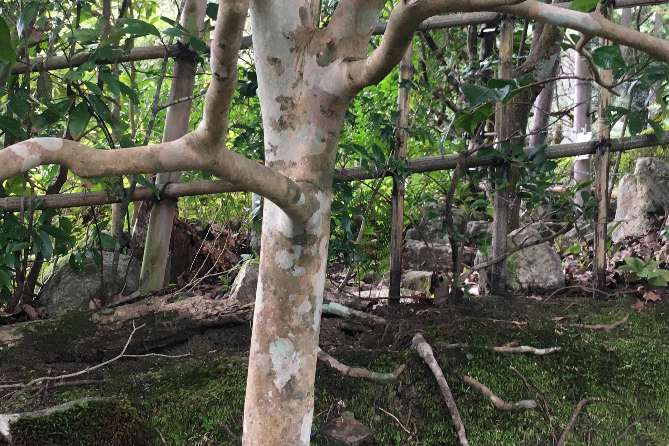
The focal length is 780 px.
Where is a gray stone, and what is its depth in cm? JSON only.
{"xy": [87, 284], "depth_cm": 258.3}
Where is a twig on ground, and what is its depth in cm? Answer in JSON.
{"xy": [38, 380], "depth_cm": 182.5}
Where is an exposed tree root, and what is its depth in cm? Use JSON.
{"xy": [3, 417], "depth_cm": 163.8}
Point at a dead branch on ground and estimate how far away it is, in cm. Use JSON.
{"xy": [444, 388], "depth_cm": 172.5}
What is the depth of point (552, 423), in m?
1.691
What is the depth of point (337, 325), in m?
2.048
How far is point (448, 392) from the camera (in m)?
1.718
